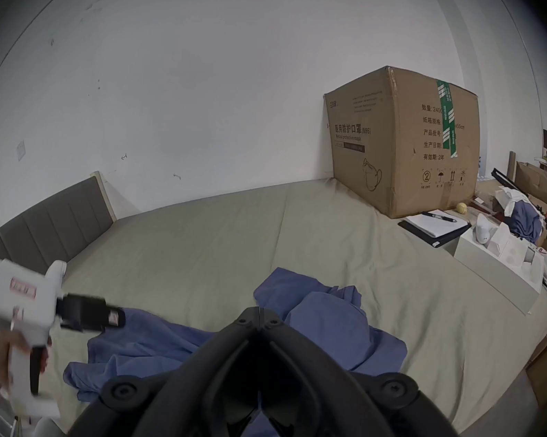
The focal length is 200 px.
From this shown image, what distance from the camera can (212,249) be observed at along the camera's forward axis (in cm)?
55.6

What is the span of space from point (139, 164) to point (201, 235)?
76.7cm

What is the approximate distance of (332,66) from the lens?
87.8 cm

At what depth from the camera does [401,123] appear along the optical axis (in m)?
0.468

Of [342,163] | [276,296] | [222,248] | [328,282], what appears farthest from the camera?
[342,163]

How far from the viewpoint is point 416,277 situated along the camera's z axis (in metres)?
0.343

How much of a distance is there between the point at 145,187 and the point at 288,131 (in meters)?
0.927

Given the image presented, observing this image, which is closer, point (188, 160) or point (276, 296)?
point (276, 296)

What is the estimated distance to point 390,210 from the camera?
598 millimetres

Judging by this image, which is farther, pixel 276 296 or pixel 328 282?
pixel 328 282

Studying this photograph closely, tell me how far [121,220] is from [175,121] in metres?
0.733

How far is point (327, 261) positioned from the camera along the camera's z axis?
44.5 centimetres

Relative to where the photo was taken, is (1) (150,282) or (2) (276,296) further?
(1) (150,282)

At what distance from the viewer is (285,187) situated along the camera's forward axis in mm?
1044

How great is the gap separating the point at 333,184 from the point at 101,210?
1.431m

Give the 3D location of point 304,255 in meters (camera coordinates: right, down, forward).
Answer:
(0.078, 0.092, 0.481)

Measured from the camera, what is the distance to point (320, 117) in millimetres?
1004

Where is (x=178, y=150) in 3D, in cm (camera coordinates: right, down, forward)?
(-53.6, -39.7, 99.5)

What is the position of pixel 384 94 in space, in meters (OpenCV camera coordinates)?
(0.347, -0.383, 0.468)

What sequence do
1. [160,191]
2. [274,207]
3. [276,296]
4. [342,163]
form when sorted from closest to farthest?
[276,296] < [274,207] < [342,163] < [160,191]

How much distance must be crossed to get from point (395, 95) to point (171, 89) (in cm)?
106.4

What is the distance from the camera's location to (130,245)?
0.664 metres

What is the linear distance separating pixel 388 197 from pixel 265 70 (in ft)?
2.904
